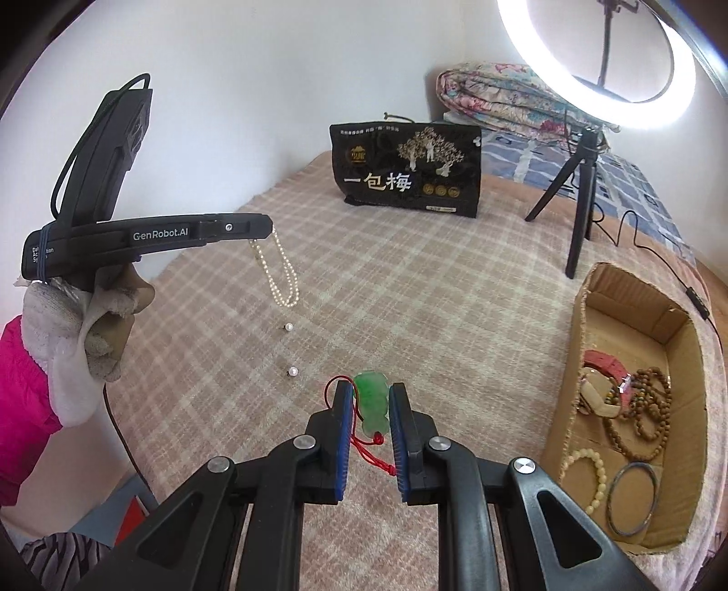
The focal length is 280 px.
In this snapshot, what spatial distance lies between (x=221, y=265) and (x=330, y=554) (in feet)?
1.33

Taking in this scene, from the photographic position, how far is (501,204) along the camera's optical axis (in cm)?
41.9

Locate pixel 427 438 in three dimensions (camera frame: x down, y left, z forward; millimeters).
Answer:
(38, -19, 79)

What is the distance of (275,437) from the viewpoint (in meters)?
0.22

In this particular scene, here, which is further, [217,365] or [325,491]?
[217,365]

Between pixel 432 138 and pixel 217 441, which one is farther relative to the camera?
pixel 432 138

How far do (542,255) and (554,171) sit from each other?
1.623 feet

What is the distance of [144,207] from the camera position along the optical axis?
34.7 cm

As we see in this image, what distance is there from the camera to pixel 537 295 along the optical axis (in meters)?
0.28

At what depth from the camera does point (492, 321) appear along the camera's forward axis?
268mm

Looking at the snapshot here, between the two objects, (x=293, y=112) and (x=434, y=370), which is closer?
(x=434, y=370)

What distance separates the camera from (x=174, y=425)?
231 mm

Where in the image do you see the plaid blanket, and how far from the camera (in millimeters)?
[455, 291], 300 millimeters

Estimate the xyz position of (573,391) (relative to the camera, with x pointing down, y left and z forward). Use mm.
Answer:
(53, -146, 153)

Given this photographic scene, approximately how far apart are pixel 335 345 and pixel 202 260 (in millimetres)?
308

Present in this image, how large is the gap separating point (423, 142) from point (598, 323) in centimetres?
32.9

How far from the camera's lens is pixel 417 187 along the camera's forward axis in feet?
1.30

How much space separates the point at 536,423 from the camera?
0.19 metres
